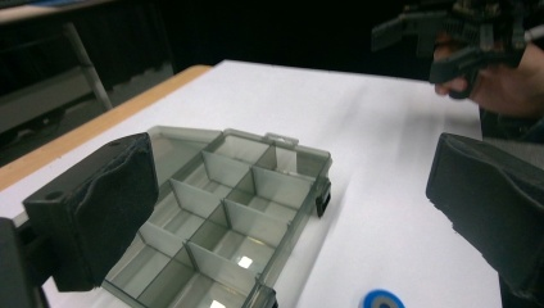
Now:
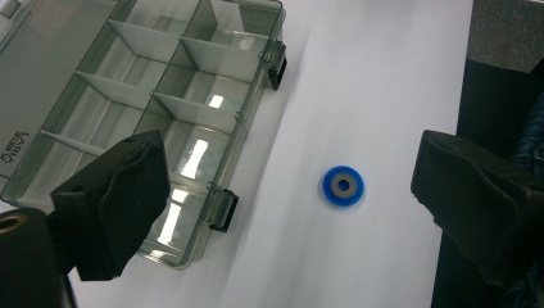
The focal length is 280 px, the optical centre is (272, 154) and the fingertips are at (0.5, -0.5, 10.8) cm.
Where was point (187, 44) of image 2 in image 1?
[255, 172]
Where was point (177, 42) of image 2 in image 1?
[247, 170]
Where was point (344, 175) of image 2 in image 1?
[385, 298]
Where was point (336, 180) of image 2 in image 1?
[377, 303]
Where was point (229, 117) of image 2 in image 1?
[280, 225]
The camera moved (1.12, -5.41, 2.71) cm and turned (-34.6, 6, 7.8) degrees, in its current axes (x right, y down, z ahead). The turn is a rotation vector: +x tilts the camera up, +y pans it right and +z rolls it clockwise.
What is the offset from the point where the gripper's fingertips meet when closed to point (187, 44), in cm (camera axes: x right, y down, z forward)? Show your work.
Match in image 1: (255, 172)
Lens distortion: small
With the camera's turn undone = (255, 172) rotated by (34.6, -6, -7.8) degrees = (209, -9)
Parallax in y = -9 - 44 = -53 px
Pixels from centre = -9 - 154 = -163 px
Depth = (focal length * move down - pixels from centre * move ahead) / parallax = (280 * (-5.41) - (-163) * 2.71) / (-53) = (-1514.8 - (-441.73)) / (-53) = -1073.07 / (-53) = 20.2 cm
Right of the camera = (x - centre x) * depth / focal length = (187 - 272) * 20.2 / 280 = -6.1 cm
Down from the camera = (y - centre y) * depth / focal length = (44 - 154) * 20.2 / 280 = -7.9 cm
Offset = (right, down, depth) - fingertips = (-6.1, -7.9, 20.2) - (0.5, -0.5, 10.8) = (-6.6, -7.4, 9.4) cm
If I closed now, would that point be between the fingertips? no
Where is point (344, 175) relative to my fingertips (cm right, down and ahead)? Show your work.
Match in image 1: (385, 298)
Lens distortion: small
With the camera's turn undone = (385, 298) rotated by (34.6, -6, -7.8) degrees = (348, 104)
Parallax in y = 104 - 175 = -71 px
Pixels from centre = 104 - 154 = -50 px
Depth = (focal length * move down - pixels from centre * move ahead) / parallax = (280 * (-5.41) - (-50) * 2.71) / (-71) = (-1514.8 - (-135.5)) / (-71) = -1379.3 / (-71) = 19.4 cm
Right of the camera = (x - centre x) * depth / focal length = (344 - 272) * 19.4 / 280 = 5.0 cm
Down from the camera = (y - centre y) * depth / focal length = (175 - 154) * 19.4 / 280 = 1.5 cm
Offset = (right, down, depth) - fingertips = (5.0, 1.5, 19.4) - (0.5, -0.5, 10.8) = (4.5, 2.0, 8.6) cm
If I closed now, would that point be between the fingertips? no
